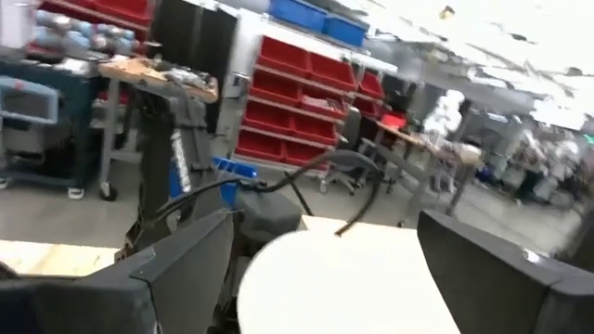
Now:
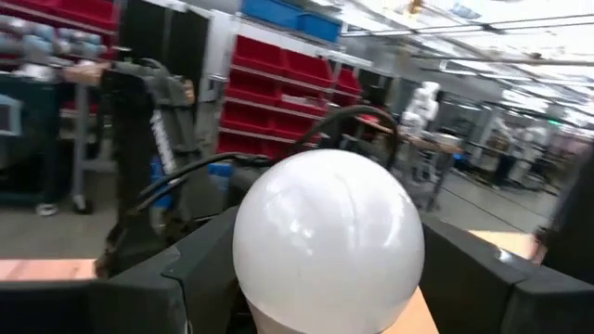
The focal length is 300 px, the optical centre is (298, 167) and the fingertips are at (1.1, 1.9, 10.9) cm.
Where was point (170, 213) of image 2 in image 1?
[181, 222]
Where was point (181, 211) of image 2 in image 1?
[189, 222]
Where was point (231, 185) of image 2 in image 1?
[234, 207]
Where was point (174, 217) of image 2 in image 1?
[183, 225]
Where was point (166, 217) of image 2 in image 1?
[178, 225]
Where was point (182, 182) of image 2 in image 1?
[193, 197]
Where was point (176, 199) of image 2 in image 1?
[188, 212]
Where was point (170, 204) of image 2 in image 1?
[182, 214]
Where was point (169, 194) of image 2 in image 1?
[180, 209]
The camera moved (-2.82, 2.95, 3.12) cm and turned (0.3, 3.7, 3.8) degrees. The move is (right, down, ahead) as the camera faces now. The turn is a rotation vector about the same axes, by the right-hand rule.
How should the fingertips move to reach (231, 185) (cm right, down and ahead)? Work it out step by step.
Match in image 1: (234, 207)
Lens distortion: small
Without the rotation = (234, 207) rotated by (-0.3, -3.7, -3.8) degrees = (216, 214)
Parallax in y = 214 − 185 = 29 px
Pixels from centre = 214 − 167 = 47 px
Depth = (focal length × move down − pixels from centre × move ahead) / parallax = (300 × 2.95 − 47 × 3.12) / 29 = (885 − 146.64) / 29 = 738.36 / 29 = 25.5 cm
Right of the camera = (x − centre x) × depth / focal length = (231 − 298) × 25.5 / 300 = -5.7 cm
Down from the camera = (y − centre y) × depth / focal length = (185 − 167) × 25.5 / 300 = 1.5 cm
Offset = (right, down, depth) − fingertips = (-5.7, 1.5, 25.5) − (1.1, 1.9, 10.9) = (-6.8, -0.4, 14.6) cm
Between the fingers? no
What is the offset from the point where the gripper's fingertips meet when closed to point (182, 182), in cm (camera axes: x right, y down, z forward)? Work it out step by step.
Match in image 1: (193, 197)
Lens distortion: small
Without the rotation = (193, 197) rotated by (-0.3, -3.7, -3.8) degrees = (173, 207)
Parallax in y = 207 − 182 = 25 px
Pixels from centre = 207 − 167 = 40 px
Depth = (focal length × move down − pixels from centre × move ahead) / parallax = (300 × 2.95 − 40 × 3.12) / 25 = (885 − 124.8) / 25 = 760.2 / 25 = 30.4 cm
Right of the camera = (x − centre x) × depth / focal length = (182 − 298) × 30.4 / 300 = -11.8 cm
Down from the camera = (y − centre y) × depth / focal length = (182 − 167) × 30.4 / 300 = 1.5 cm
Offset = (right, down, depth) − fingertips = (-11.8, 1.5, 30.4) − (1.1, 1.9, 10.9) = (-12.9, -0.4, 19.5) cm
Between the fingers? no
